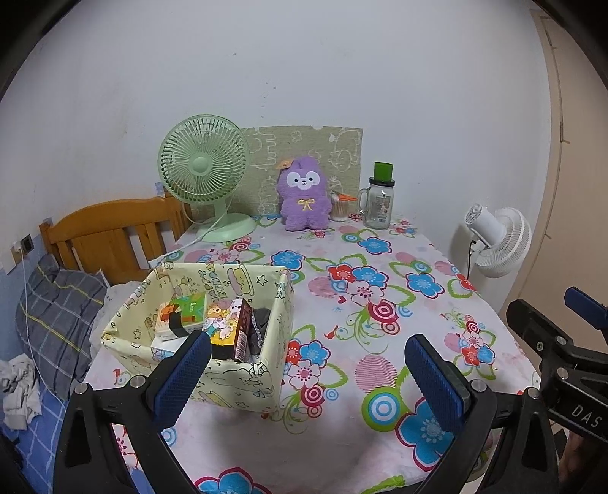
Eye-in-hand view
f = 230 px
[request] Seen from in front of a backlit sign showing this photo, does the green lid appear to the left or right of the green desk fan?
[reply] right
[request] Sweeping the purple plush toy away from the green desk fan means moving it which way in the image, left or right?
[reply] right
